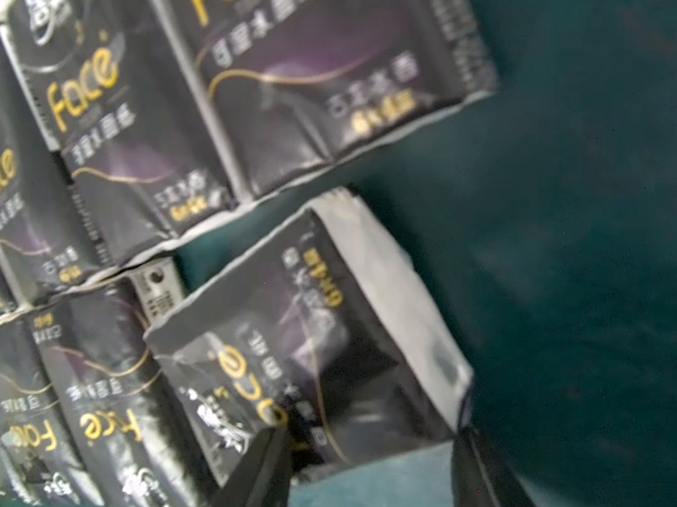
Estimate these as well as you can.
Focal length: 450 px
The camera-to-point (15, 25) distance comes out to 102mm.
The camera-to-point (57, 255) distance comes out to 117mm.
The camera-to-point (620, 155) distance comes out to 72mm.
